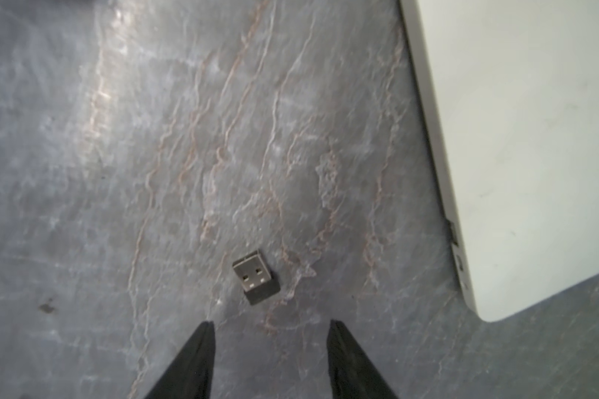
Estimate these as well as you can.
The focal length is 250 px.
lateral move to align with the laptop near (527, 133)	Right by 8.9 centimetres
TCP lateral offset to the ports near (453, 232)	Right by 7.8 centimetres
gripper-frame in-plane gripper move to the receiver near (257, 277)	Left by 0.6 centimetres and up by 1.1 centimetres
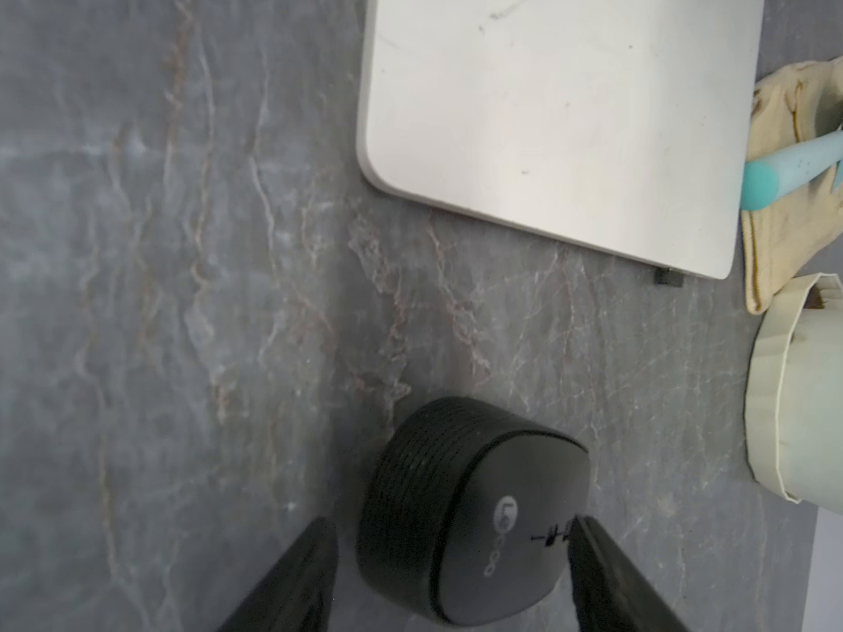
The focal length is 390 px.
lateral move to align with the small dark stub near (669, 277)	Right by 10.7 centimetres
